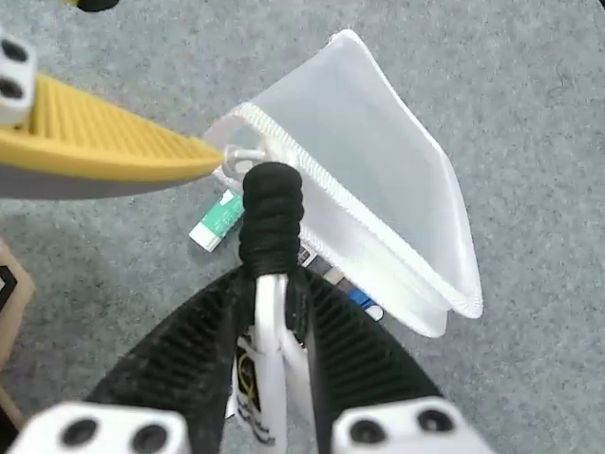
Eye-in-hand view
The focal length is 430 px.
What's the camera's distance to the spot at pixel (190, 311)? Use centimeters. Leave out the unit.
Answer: 10.9
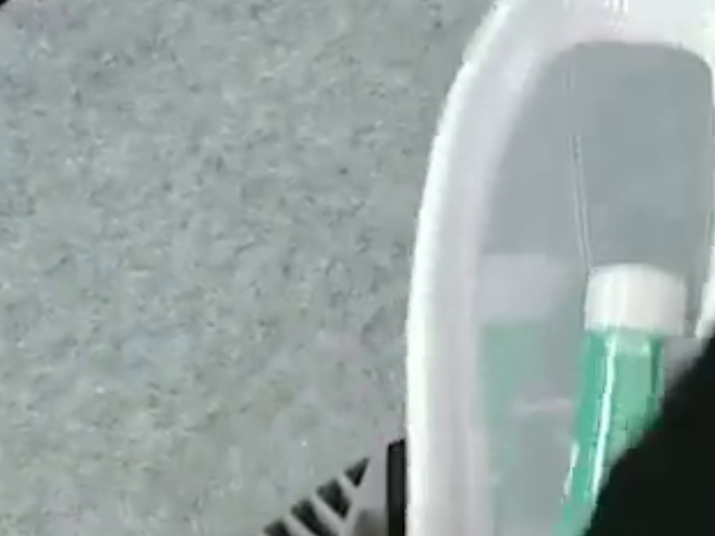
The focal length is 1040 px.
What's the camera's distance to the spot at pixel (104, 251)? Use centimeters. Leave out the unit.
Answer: 40.4
